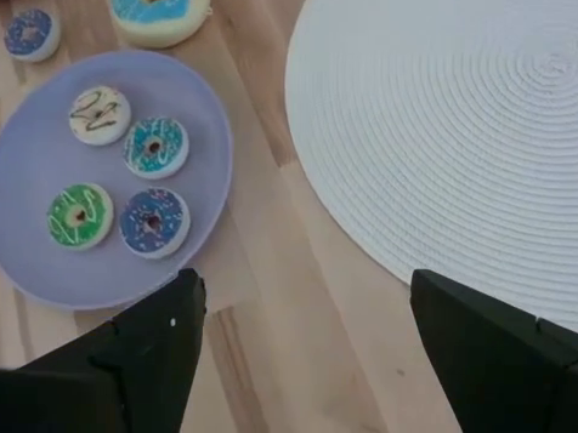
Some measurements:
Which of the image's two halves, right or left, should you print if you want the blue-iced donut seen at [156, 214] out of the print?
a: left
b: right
b
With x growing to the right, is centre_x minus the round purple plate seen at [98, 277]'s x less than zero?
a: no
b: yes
a
